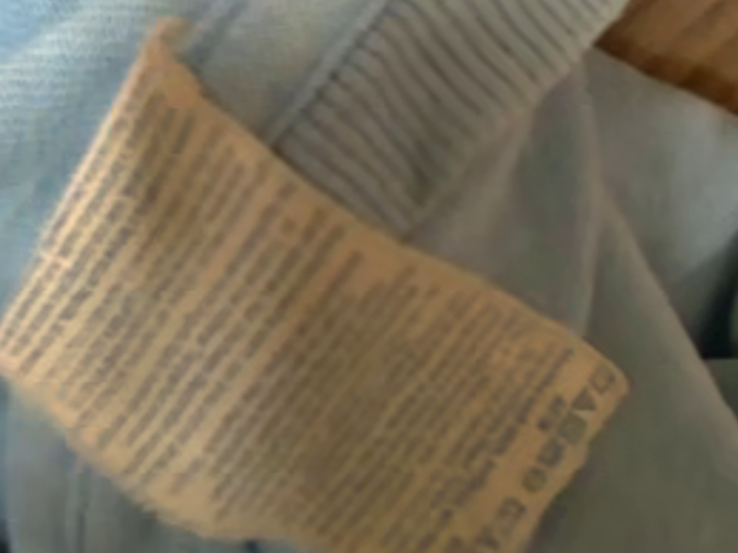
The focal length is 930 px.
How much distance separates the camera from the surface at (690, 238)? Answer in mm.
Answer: Its depth is about 102mm.
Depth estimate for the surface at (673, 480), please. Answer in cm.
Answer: 8.6cm from the camera.
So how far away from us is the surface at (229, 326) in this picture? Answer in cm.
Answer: Maybe 8.5cm.
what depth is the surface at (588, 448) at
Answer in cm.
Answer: I'd say 8.7cm.
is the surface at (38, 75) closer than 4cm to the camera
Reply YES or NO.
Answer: NO
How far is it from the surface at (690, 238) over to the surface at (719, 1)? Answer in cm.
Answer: About 2.8cm.
